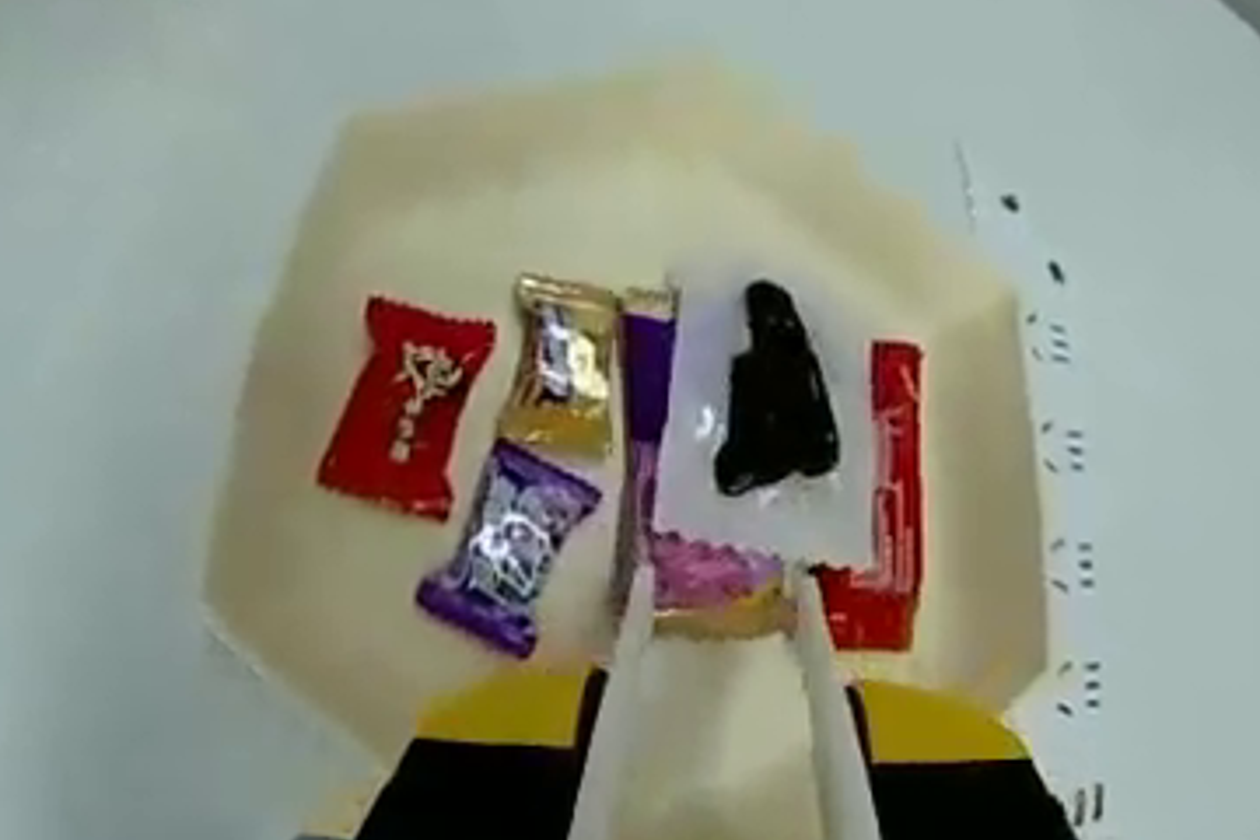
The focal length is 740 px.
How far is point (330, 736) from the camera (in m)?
0.13
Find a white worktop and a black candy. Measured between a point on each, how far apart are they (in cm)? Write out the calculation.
White worktop: pixel (250, 1), depth ≈ 19.2 cm
Black candy: pixel (764, 390), depth ≈ 17.3 cm
Gap in the image plane ≈ 20.8 cm
Depth gap = 19.2 - 17.3 = 1.9 cm
Distance = sqrt(gap in the image plane^2 + depth gap^2) = sqrt(20.8^2 + 1.9^2) = 20.9 cm
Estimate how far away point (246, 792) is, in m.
0.12
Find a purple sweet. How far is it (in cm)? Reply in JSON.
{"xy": [505, 544], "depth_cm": 15.0}
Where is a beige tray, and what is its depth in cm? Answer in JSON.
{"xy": [302, 351], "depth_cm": 14.7}
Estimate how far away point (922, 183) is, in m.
0.27
